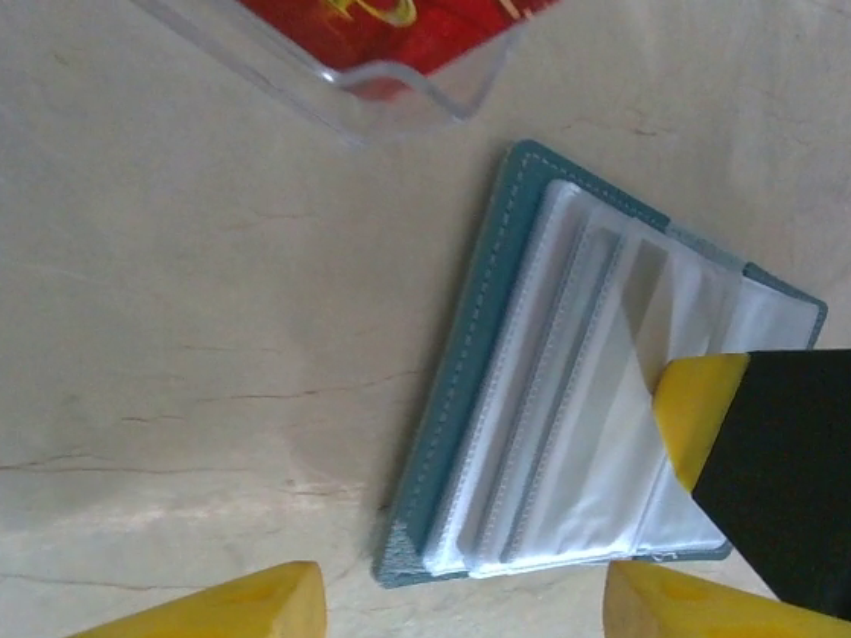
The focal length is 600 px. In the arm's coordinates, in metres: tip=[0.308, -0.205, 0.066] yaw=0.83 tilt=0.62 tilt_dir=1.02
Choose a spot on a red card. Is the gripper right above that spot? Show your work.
Red card: at (392, 23)
Where the gripper would land: (336, 472)
Offset right in the picture ≈ 0.004 m
Offset up in the picture ≈ 0.082 m
Picture right, in the arm's axes = (cos(yaw), sin(yaw)) = (cos(0.83), sin(0.83)) = (0.675, 0.738)
Picture up, in the arm's axes = (-sin(yaw), cos(yaw)) = (-0.738, 0.675)
Move = offset right * picture right + offset up * picture up = 0.004 * (0.675, 0.738) + 0.082 * (-0.738, 0.675) = (-0.058, 0.058) m
Goal = tip + move = (0.308, -0.205) + (-0.058, 0.058) = (0.250, -0.147) m
Distance to move = sqrt((-0.058)^2 + 0.058^2) = 0.082 m
Lined up (within 0.02 m)? 0.082 >= 0.02, so no
